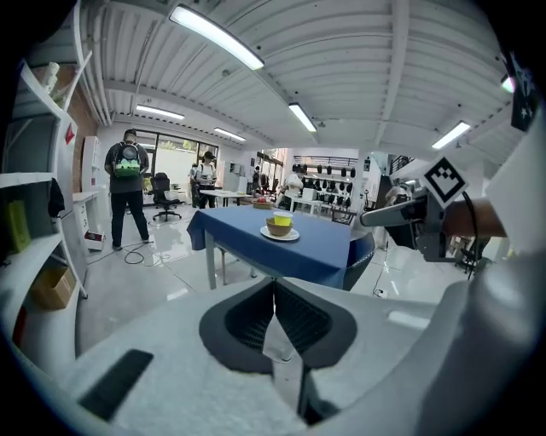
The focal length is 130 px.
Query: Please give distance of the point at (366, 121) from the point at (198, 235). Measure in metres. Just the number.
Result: 3.8
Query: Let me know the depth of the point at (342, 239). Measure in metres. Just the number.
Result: 0.5
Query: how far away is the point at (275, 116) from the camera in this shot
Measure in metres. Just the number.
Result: 3.0
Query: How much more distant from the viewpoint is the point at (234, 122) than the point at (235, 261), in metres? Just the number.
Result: 1.8
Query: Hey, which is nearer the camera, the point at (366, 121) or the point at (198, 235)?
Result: point at (198, 235)
